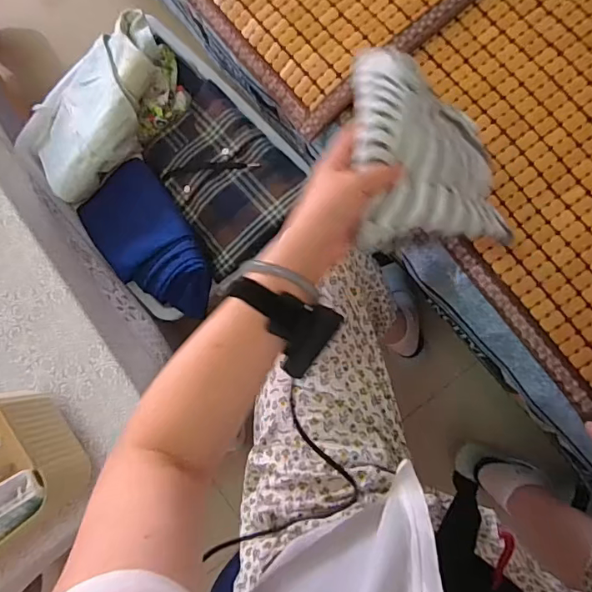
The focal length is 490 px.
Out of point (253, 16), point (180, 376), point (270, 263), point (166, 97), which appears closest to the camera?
point (180, 376)

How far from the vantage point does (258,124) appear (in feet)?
2.647

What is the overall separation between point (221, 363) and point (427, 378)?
73.1cm

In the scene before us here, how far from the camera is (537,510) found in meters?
0.793

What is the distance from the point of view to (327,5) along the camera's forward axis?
0.689 metres

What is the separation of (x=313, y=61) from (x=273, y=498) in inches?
22.40

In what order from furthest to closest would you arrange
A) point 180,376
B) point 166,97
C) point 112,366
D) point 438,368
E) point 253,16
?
point 438,368 > point 166,97 > point 253,16 > point 112,366 > point 180,376

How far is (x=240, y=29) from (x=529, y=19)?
398 mm

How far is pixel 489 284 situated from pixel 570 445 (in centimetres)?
30.1

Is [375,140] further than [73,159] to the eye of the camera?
No

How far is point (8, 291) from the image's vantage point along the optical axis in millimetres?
650

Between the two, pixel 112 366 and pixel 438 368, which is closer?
pixel 112 366

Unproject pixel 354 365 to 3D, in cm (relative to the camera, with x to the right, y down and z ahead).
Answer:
(6.8, 8.0, 56.3)

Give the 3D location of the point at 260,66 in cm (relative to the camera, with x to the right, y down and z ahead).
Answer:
(-5.2, -33.5, 71.3)

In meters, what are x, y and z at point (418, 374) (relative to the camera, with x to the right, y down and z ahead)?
(0.255, 0.163, 1.012)

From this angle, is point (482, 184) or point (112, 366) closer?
point (482, 184)

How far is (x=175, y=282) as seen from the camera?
0.754m

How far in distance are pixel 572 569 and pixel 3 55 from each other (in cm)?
162.1

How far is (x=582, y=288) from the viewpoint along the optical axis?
606 millimetres

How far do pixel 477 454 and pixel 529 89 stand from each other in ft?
2.158

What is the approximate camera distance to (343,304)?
1.885ft

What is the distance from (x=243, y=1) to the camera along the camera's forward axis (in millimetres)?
712

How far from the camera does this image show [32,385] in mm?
637
